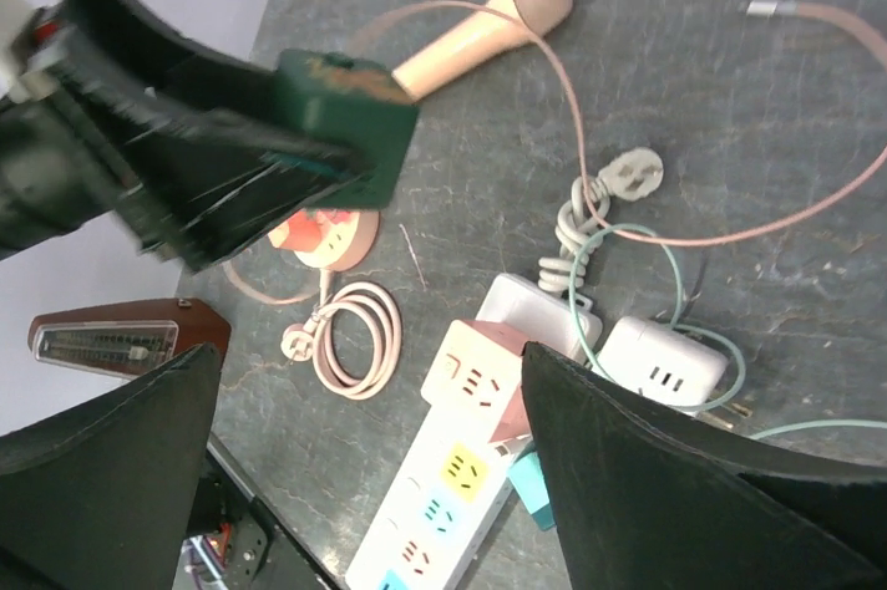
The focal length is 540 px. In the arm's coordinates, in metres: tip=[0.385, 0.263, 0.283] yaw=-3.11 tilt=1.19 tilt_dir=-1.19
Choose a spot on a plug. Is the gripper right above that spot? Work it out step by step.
Plug: pixel (660, 365)
Where the gripper would land: (640, 372)
Offset right in the picture ~ 0.026 m
Offset up in the picture ~ 0.002 m
Picture right, in the arm's axes = (cos(yaw), sin(yaw)) = (cos(-3.11), sin(-3.11)) = (-1.000, -0.032)
Picture up, in the arm's axes = (-sin(yaw), cos(yaw)) = (0.032, -1.000)
Move = offset right * picture right + offset up * picture up = 0.026 * (-1.000, -0.032) + 0.002 * (0.032, -1.000) = (-0.026, -0.003) m
Goal = tip + move = (0.385, 0.263) + (-0.026, -0.003) = (0.359, 0.260) m
Distance to move = sqrt((-0.026)**2 + (-0.003)**2) = 0.026 m
Lined up (within 0.02 m)? 0.026 >= 0.02, so no
